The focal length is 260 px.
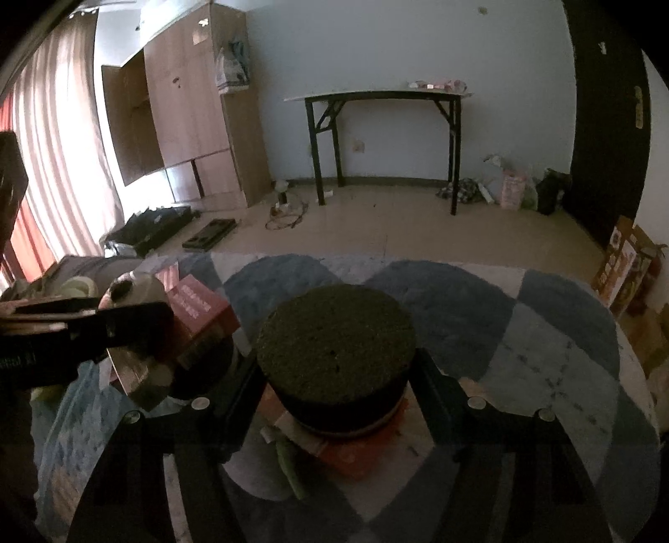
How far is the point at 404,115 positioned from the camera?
5.059ft

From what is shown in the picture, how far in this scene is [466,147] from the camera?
61.59 inches

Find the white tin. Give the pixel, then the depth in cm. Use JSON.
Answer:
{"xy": [134, 288], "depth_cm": 12.4}

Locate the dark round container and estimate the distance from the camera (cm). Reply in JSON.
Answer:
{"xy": [335, 347], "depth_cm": 9.6}

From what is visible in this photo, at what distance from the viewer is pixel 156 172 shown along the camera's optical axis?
1772 mm

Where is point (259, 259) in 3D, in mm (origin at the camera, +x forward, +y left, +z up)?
(342, 107, 33)

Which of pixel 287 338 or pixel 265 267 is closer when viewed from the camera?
pixel 287 338

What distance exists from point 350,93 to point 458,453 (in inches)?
62.62

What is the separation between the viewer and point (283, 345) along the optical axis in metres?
0.101

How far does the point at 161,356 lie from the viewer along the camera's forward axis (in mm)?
136

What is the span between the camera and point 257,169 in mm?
1867

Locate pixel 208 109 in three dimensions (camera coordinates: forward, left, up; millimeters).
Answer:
(1368, 917, 1250)

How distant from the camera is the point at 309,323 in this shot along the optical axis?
0.108m

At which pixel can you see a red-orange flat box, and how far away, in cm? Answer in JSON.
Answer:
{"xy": [356, 455], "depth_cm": 13.3}

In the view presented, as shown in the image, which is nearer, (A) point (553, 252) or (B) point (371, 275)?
(B) point (371, 275)

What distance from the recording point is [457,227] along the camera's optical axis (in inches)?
53.26

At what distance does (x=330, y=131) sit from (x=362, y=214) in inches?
31.81

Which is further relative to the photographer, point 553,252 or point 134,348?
point 553,252

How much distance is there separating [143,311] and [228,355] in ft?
0.257

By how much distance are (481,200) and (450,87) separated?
87.6 cm
